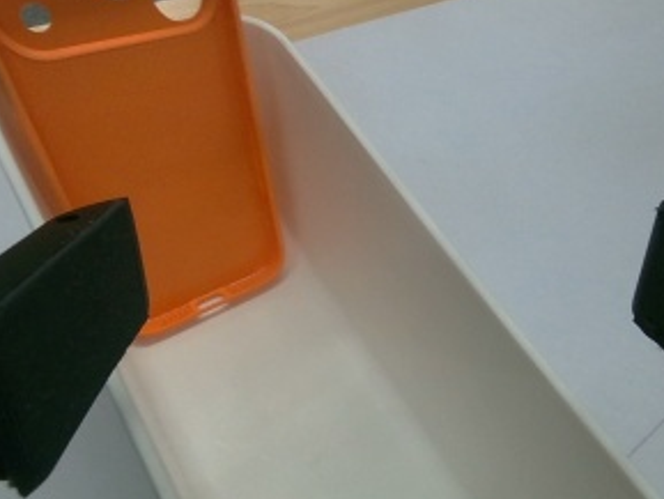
the spot at [488, 327] vs the spot at [338, 238] farther: spot at [338, 238]
depth reading for the spot at [474, 155] (cm): 29.7
distance from the spot at [260, 405] to the spot at [474, 155] (cm): 19.1
